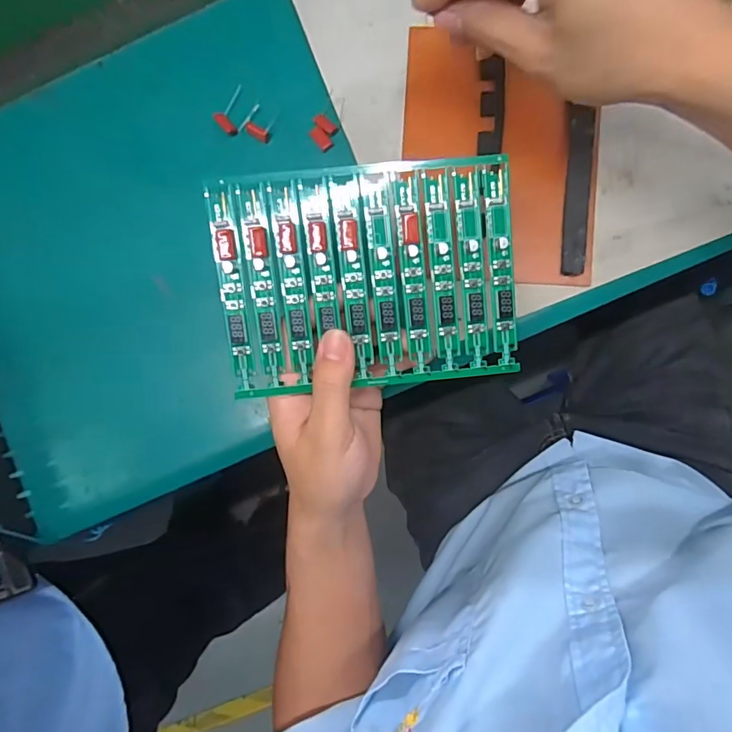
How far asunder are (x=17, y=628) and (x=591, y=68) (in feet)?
1.693

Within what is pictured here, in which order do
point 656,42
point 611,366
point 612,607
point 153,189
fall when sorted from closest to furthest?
point 656,42
point 612,607
point 153,189
point 611,366

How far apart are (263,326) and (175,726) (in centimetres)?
119.4

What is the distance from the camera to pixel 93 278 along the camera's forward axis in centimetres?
37.5

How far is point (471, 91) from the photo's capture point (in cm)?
33.3

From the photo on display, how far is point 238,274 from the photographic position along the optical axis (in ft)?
0.927

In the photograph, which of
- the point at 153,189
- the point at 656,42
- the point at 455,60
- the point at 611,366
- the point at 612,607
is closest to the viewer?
the point at 656,42

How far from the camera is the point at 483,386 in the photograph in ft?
1.900

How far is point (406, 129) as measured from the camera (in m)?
0.344

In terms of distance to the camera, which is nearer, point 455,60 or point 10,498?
point 455,60

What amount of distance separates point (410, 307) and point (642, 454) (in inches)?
12.51

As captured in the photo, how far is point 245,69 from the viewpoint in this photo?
14.27 inches

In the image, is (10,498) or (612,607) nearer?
(612,607)

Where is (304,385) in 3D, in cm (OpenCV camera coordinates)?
(-3.3, 1.1, 29.4)

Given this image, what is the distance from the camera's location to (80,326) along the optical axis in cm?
38.0

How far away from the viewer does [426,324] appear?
28.4cm

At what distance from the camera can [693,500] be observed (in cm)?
39.9

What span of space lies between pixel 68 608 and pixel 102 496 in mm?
119

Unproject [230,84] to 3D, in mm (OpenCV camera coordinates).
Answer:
(-92, -198, 363)

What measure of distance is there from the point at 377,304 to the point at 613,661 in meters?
0.222

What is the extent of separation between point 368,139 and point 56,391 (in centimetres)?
28.9

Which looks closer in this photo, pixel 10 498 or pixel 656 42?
pixel 656 42

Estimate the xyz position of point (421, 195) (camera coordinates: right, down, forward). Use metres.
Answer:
(0.032, -0.094, 0.273)
